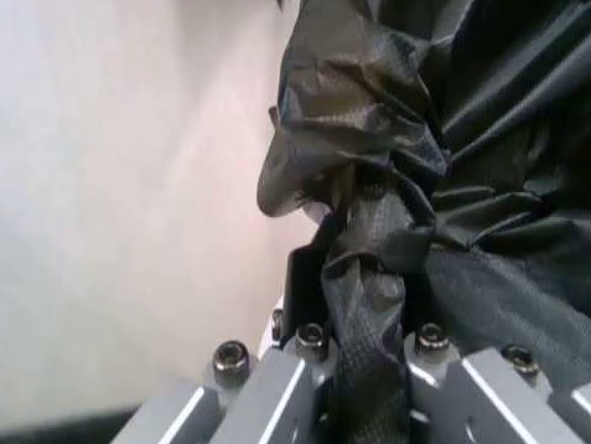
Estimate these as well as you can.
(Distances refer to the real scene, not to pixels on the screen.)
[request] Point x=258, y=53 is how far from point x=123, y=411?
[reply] 336 millimetres.
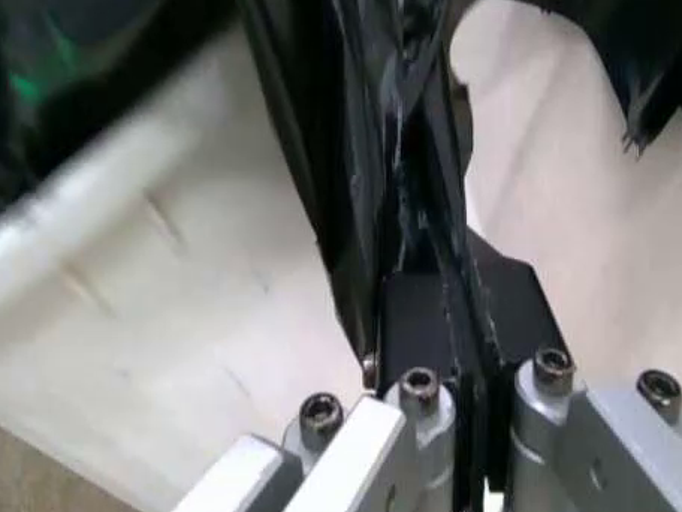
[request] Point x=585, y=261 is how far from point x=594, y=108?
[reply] 96 millimetres.
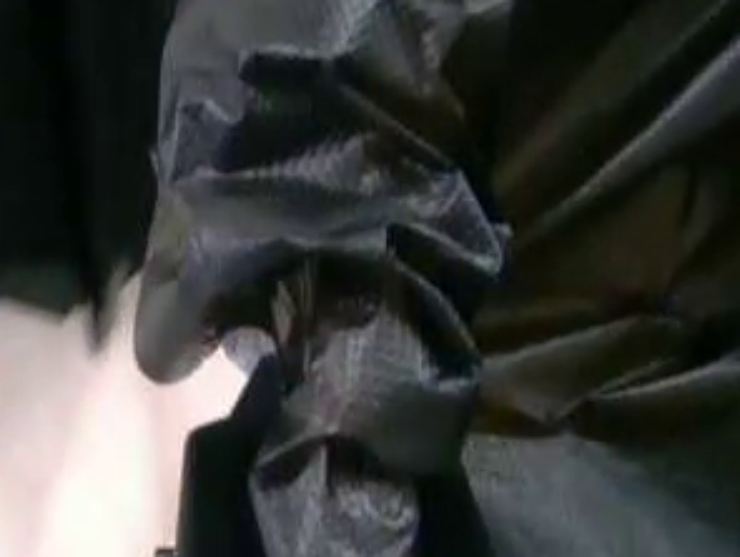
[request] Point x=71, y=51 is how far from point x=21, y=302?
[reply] 82 millimetres.
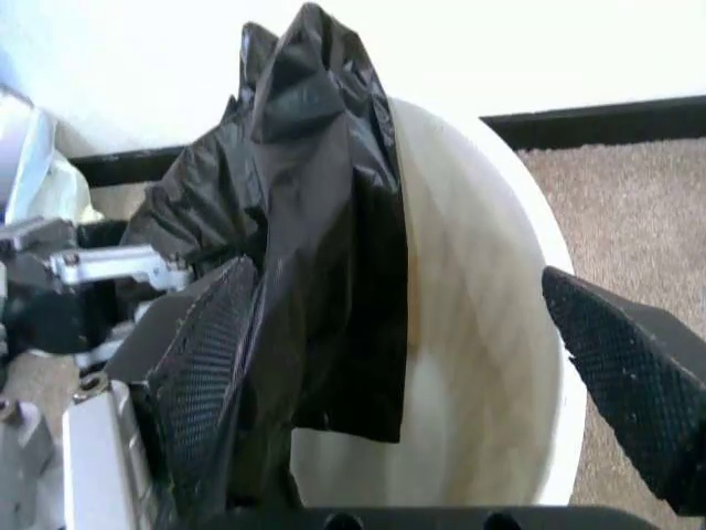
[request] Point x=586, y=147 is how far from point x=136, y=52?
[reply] 634 millimetres.
